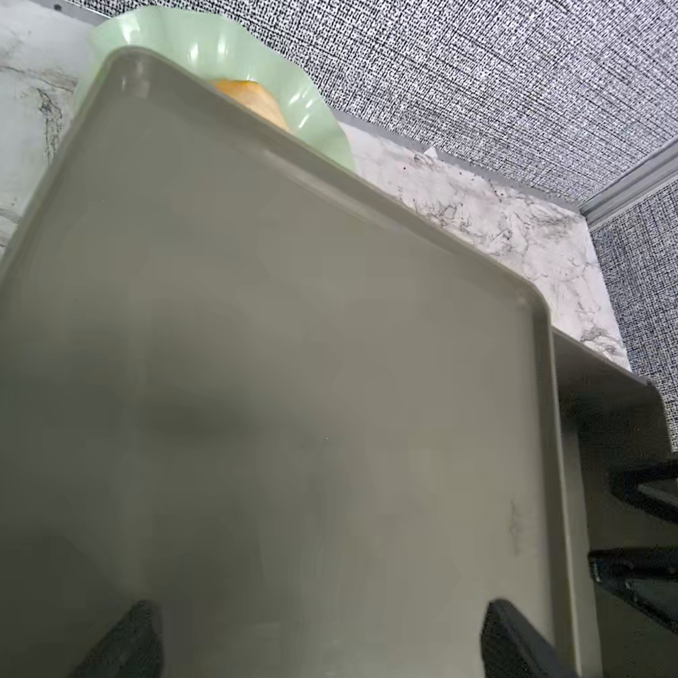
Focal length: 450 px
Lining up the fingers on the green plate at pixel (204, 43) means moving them 9 cm left and 14 cm up.
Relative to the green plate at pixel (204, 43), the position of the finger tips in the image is lower.
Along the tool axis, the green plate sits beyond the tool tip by 38 cm.
